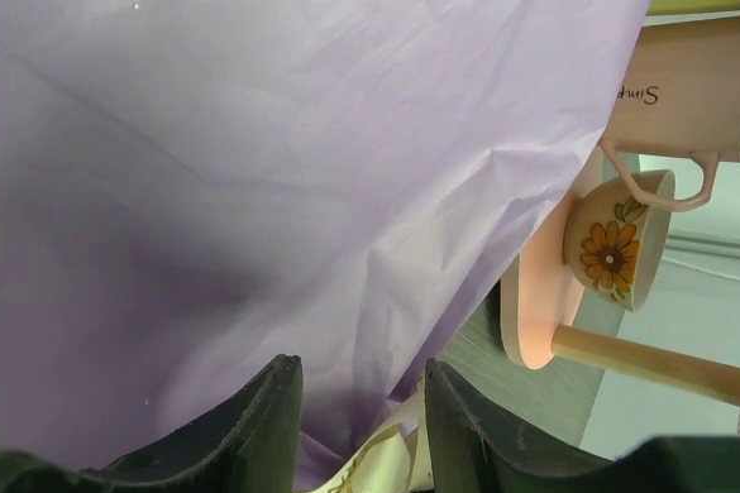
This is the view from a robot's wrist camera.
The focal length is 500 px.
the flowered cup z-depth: 36.3 cm.
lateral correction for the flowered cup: Right.
